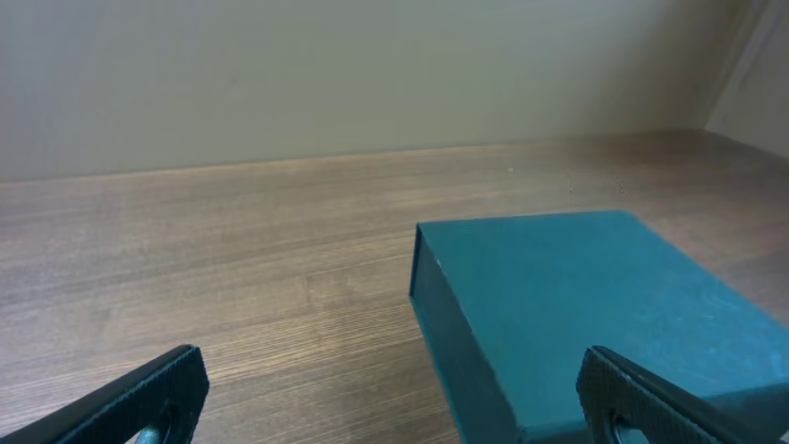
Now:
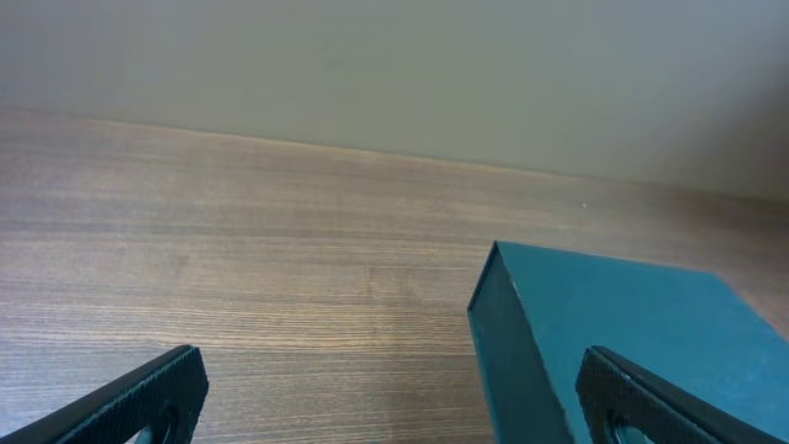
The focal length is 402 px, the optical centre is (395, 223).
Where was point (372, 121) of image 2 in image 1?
[288, 129]
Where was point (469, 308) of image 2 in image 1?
[410, 294]
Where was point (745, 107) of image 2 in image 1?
[634, 51]
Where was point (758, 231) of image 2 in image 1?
[667, 161]
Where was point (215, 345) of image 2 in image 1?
hidden
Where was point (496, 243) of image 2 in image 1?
[418, 226]
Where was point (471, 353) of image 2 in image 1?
[418, 336]
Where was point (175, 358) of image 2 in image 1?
on the gripper
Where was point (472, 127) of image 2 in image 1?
[389, 116]
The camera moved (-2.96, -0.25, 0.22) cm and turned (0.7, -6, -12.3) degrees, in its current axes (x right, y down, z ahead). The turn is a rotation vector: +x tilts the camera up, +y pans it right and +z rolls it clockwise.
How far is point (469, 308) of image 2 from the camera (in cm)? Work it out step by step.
Same point in image 1: (410, 294)
Lens distortion: small
With the camera's turn undone = (410, 294) rotated by (-0.7, 6, 12.3) degrees = (436, 306)
Parallax in x = 436 - 469 = -33 px
Pixels from centre = 436 - 395 = 41 px
Depth = (focal length * move right - pixels from centre * move ahead) / parallax = (402 * (-2.96) - 41 * 0.22) / (-33) = (-1189.92 - 9.02) / (-33) = -1198.94 / (-33) = 36.3 cm
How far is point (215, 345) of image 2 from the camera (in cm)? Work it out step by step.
Same point in image 1: hidden, so can't triangulate
Estimated depth ≈ 28.5 cm
